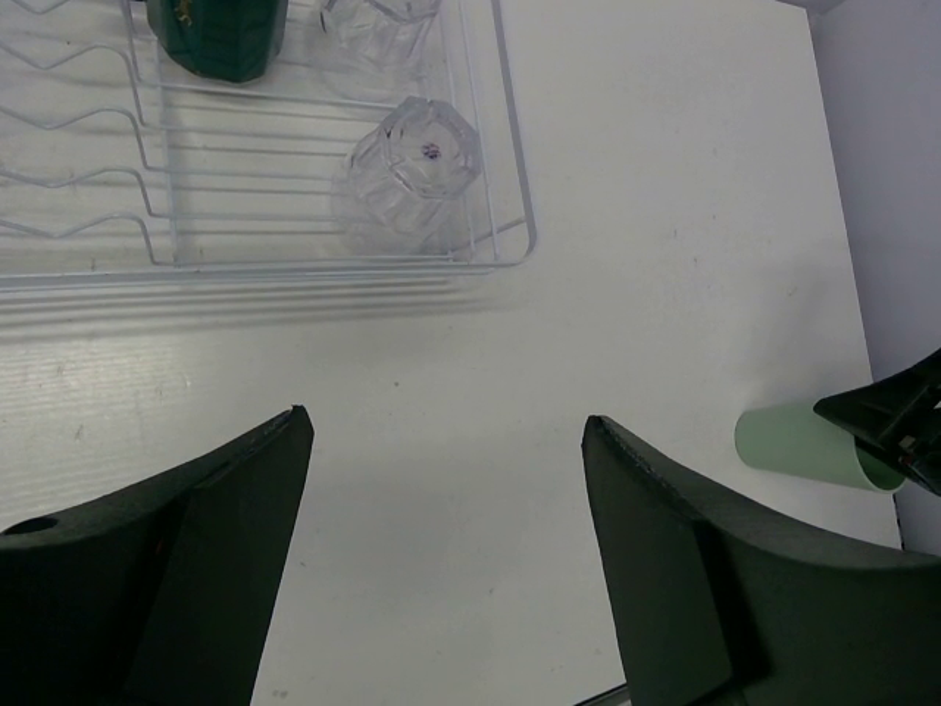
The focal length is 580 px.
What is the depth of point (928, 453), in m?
0.40
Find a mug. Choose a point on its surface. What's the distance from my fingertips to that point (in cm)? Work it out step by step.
Where the fingertips would meet: pixel (445, 425), depth ≈ 14.9 cm
Mug: pixel (212, 34), depth ≈ 34.6 cm
Ahead = object depth - fingertip depth = 34.6 - 14.9 = 19.7 cm
Right of the fingertips ≈ -15.0 cm
Down from the fingertips ≈ -21.3 cm
Total distance = √(ahead² + right² + down²) = √(19.7² + (-15.0)² + (-21.3)²) = 32.7 cm
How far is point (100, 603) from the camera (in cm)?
6.6
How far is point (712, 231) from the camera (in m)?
0.60
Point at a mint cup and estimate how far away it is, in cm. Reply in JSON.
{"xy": [802, 446], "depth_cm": 51.1}
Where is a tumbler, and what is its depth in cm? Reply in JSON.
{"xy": [410, 153], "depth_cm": 34.5}
